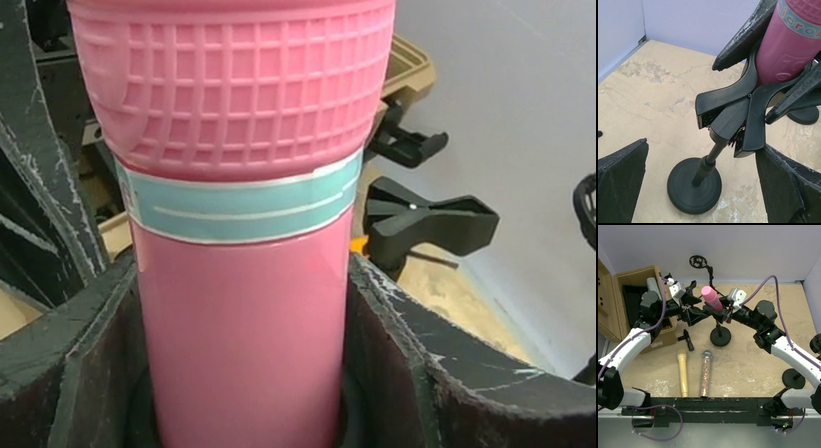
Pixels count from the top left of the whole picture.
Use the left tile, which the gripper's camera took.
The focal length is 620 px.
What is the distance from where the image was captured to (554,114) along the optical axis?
1.975ft

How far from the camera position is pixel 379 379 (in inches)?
4.16

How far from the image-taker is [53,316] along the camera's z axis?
98mm

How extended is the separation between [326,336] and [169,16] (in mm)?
55

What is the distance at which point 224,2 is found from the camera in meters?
0.069

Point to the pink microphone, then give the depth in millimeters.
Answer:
(237, 37), 71 millimeters

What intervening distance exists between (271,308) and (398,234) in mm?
285

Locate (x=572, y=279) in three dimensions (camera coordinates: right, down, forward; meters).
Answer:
(0.262, 0.053, 0.618)

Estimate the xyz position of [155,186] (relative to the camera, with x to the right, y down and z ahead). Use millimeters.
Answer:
(-20, -5, 83)

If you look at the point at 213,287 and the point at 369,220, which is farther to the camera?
the point at 369,220

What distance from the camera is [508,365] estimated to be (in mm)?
85

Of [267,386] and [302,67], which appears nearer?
[302,67]

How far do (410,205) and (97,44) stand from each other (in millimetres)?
318

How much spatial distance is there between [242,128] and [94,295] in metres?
0.050

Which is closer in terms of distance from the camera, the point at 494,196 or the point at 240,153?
the point at 240,153

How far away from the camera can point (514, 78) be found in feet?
2.069

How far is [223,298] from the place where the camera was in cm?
8.9

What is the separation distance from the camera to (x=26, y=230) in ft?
0.536
